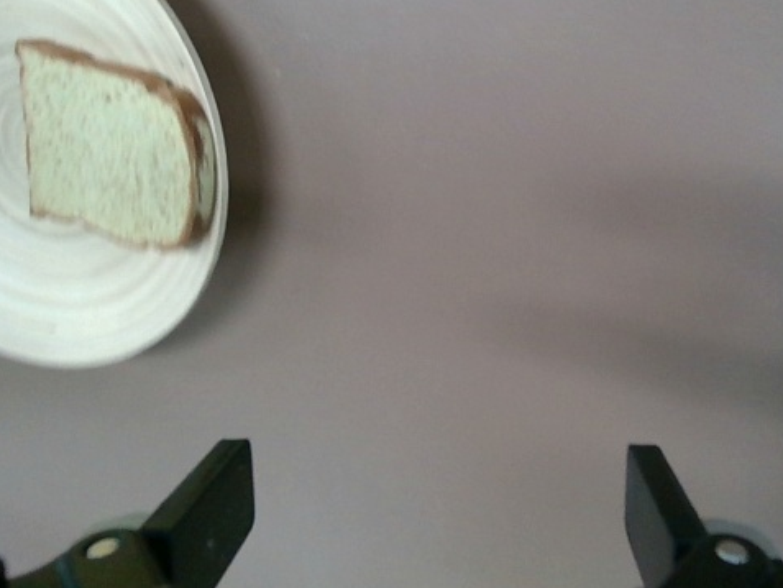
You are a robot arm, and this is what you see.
gripper advance to level with the bread at column 119, row 140 (metres) ... 0.24
L/R of the bread at column 119, row 140 w.r.t. gripper ... left
the plate at column 50, row 293 L/R of the fingertips ... left
fingertip advance needed to reach the plate at column 50, row 293 (metres) ... 0.29
